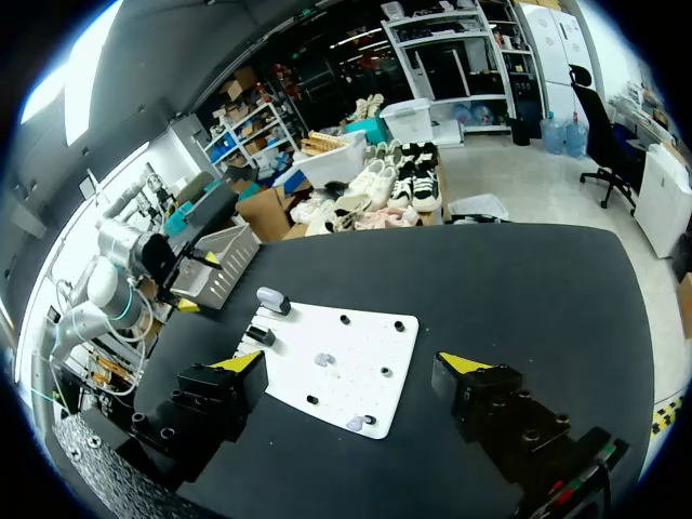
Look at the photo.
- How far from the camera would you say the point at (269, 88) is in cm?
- About 235 cm from the camera.
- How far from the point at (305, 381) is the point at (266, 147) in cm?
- I'd say 392 cm.
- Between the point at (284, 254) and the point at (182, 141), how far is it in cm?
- Around 515 cm.
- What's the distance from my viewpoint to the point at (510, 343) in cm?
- I'd estimate 21 cm.
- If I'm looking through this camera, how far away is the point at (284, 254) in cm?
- Close to 53 cm.
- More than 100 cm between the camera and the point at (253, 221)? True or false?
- true
